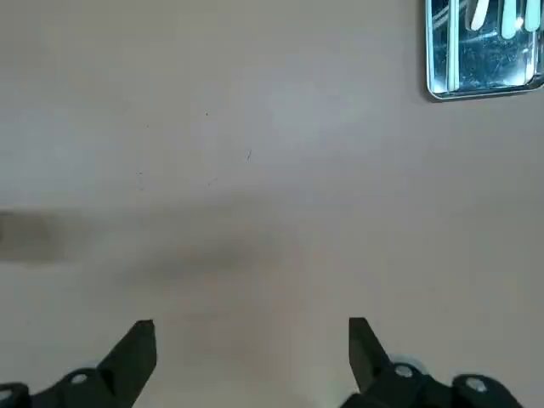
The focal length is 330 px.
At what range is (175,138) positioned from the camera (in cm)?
56.2

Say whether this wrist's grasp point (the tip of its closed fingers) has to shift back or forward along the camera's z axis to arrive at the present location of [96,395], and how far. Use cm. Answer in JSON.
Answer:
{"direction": "back", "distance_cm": 6.8}

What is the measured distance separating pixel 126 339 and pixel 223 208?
460 mm

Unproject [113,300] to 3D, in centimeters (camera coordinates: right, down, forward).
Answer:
(-29.6, 17.7, 60.8)

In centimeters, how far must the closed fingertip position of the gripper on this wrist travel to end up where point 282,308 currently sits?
48.0

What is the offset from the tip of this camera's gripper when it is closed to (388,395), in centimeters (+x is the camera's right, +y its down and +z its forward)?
(3.9, -0.4, -7.0)

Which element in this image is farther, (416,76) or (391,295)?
(391,295)

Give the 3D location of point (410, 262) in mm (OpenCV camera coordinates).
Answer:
(253, 104, 603)

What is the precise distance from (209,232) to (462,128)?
47.8 cm

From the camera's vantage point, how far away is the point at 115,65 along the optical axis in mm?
541

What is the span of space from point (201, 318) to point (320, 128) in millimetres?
408

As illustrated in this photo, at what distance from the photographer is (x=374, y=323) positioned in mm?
621

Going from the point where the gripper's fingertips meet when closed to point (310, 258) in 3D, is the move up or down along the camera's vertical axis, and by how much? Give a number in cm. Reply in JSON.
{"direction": "down", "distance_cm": 4.2}

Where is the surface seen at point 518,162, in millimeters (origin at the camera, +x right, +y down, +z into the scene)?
(432, -75, 576)

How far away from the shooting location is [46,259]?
23.36 inches

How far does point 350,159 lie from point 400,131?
0.098 m

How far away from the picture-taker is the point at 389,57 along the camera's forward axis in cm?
54.5

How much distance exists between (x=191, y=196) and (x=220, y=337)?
272 millimetres

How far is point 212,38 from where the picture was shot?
53.6 cm

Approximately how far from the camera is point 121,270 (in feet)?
1.964

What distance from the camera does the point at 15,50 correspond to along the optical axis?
1.757 feet

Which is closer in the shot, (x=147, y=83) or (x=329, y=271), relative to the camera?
(x=147, y=83)

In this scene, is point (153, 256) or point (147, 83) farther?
point (153, 256)

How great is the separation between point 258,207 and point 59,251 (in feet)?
1.212

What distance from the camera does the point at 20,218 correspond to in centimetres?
58.0
